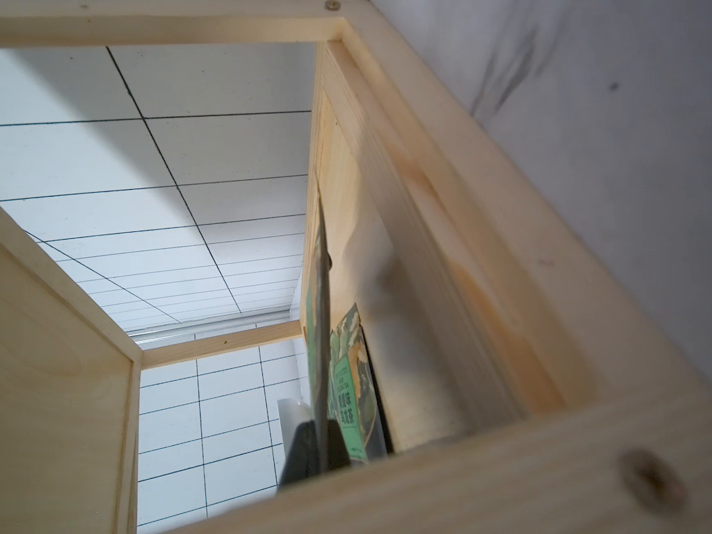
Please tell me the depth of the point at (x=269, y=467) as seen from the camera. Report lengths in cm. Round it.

The estimated depth of the point at (x=269, y=467) from the camera is 73 centimeters.

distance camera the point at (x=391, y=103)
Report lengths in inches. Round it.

Seen from the camera, the point at (x=391, y=103) lies at a depth of 4 inches.

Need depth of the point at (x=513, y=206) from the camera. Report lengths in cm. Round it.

From the viewpoint of this photo, the point at (x=513, y=206) is 8 centimeters away.

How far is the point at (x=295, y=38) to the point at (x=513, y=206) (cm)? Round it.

Between the point at (x=295, y=38) and the point at (x=513, y=206), the distance is 11 centimeters.

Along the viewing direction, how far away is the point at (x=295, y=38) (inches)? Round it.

The depth of the point at (x=295, y=38) is 5 inches.

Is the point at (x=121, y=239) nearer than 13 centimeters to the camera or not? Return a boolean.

False

